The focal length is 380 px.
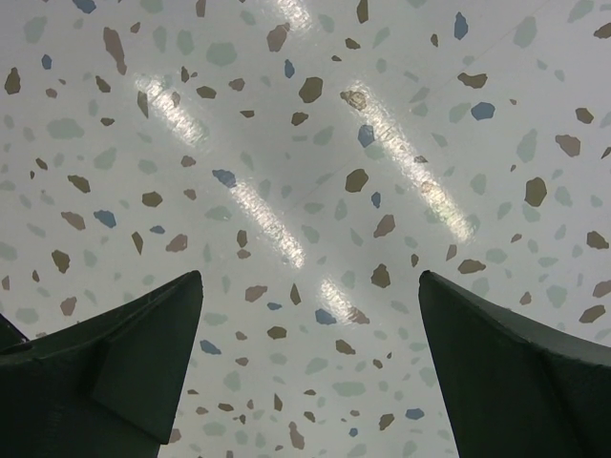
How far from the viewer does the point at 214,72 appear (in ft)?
0.851

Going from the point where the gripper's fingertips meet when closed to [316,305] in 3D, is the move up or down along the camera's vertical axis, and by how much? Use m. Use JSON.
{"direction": "down", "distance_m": 0.039}

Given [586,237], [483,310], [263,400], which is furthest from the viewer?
[263,400]

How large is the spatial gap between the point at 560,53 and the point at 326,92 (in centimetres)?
15.6

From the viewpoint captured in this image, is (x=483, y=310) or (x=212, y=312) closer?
(x=483, y=310)

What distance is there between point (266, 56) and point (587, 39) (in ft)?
0.691

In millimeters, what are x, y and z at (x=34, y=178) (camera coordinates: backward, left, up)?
(-287, 215, 43)

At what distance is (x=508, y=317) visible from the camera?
4.00 inches

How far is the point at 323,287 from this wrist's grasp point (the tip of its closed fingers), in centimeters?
15.1

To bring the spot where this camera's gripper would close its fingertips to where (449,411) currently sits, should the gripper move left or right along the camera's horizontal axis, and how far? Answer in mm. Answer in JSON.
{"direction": "right", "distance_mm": 44}

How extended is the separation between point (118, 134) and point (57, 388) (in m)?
0.252

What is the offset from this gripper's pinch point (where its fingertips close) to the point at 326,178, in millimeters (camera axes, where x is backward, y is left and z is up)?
(-126, -11, 59)

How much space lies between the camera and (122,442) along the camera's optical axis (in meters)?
0.088

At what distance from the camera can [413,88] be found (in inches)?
10.05

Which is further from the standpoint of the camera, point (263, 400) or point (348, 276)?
point (263, 400)

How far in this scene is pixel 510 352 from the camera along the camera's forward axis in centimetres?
8.2

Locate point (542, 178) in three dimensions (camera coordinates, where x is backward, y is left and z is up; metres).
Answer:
(-0.267, -0.165, 0.040)

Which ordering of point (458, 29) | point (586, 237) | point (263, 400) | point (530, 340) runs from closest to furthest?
point (530, 340) < point (458, 29) < point (586, 237) < point (263, 400)

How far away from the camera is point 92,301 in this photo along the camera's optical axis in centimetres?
31.3

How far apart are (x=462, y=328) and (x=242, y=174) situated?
0.207 m

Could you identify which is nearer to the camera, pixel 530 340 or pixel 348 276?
pixel 530 340

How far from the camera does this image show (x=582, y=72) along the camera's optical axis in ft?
0.810

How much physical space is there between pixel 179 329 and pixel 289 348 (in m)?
0.204

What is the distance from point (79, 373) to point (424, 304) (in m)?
0.116

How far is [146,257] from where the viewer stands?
29.9 centimetres

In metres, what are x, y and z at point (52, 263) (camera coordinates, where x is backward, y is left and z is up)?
(-0.305, 0.214, -0.024)

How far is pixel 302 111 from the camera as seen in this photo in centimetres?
26.3
